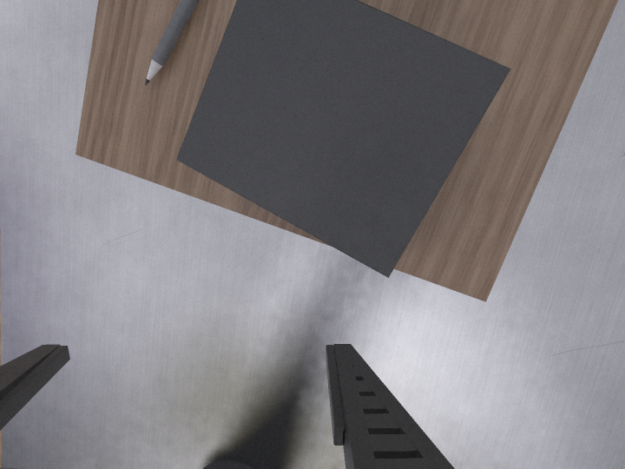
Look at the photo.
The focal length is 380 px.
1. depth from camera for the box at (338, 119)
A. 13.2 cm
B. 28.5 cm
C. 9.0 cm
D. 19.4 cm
D
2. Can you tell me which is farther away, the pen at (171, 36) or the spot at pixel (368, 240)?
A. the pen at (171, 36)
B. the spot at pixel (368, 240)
A
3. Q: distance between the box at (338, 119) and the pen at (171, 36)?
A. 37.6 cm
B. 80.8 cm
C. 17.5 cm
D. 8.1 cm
C
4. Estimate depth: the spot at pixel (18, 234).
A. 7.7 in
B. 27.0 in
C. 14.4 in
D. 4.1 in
C
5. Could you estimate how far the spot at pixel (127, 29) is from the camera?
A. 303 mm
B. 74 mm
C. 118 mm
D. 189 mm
A
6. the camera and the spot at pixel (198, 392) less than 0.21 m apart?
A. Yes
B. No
B
